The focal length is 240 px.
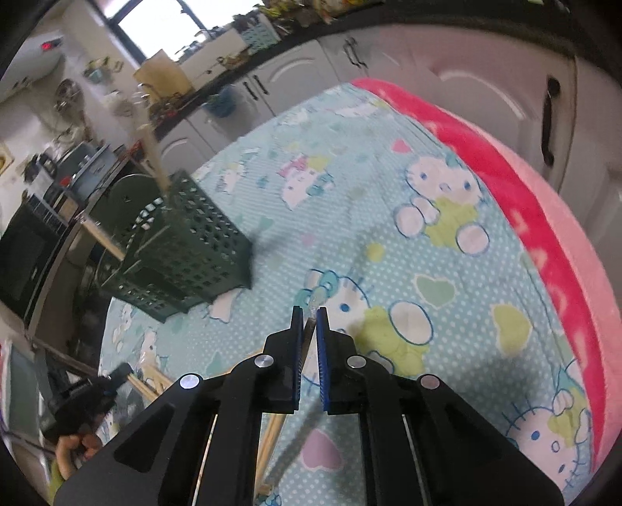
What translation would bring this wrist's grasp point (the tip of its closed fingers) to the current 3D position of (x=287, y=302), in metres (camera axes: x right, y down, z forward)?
(-0.020, 0.004, 0.077)

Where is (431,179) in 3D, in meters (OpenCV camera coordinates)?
(0.117, -0.073, 0.199)

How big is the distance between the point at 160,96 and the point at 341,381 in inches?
74.42

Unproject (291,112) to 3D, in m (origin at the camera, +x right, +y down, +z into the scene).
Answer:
(-0.042, -0.338, 0.490)

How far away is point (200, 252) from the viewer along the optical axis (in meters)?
0.196

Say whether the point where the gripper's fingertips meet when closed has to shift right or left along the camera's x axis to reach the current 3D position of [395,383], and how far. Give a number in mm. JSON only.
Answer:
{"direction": "right", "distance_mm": 27}

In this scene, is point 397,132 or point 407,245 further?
point 397,132

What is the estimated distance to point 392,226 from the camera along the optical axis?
0.198m

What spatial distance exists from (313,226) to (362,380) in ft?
0.612

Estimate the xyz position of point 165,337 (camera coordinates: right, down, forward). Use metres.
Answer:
(-0.191, 0.108, 0.263)

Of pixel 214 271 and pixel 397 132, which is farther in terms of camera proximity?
pixel 397 132

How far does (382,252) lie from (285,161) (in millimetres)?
237

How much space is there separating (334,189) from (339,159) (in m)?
0.058

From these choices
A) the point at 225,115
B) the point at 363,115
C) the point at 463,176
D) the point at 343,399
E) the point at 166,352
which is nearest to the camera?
the point at 343,399

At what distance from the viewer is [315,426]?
0.446 ft

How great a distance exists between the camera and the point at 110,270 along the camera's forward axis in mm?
231

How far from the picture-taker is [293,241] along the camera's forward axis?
0.804 feet

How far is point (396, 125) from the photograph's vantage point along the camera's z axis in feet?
0.885

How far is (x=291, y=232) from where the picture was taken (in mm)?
253

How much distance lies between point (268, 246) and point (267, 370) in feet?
0.634

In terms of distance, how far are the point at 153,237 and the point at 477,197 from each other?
28.3 cm

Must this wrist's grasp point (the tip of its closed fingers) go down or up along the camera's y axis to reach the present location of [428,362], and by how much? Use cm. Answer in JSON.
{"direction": "down", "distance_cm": 3.2}

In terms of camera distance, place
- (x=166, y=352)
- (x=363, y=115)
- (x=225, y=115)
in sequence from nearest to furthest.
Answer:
1. (x=166, y=352)
2. (x=363, y=115)
3. (x=225, y=115)

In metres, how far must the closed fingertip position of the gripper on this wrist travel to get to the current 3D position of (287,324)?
0.071

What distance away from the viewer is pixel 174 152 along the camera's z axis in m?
1.159

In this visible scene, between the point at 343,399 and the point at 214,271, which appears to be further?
the point at 214,271

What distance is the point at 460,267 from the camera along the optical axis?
151 millimetres
